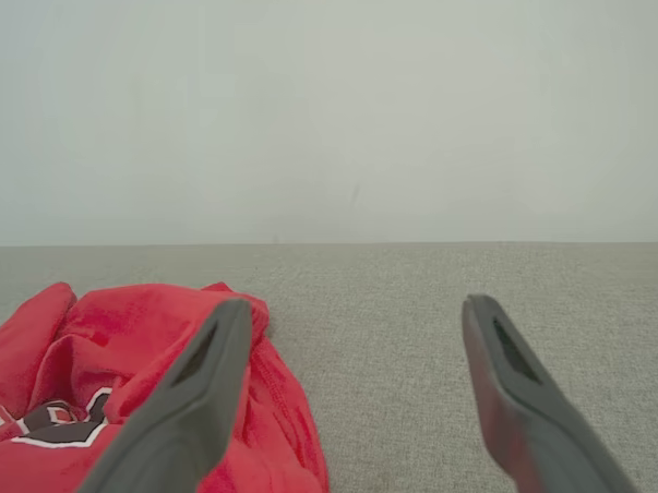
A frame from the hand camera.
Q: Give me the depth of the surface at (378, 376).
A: 11.6 inches
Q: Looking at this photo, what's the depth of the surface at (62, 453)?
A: 8.5 inches
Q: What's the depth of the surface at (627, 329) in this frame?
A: 12.1 inches
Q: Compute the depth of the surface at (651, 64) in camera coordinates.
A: 20.8 inches
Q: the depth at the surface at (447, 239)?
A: 25.7 inches
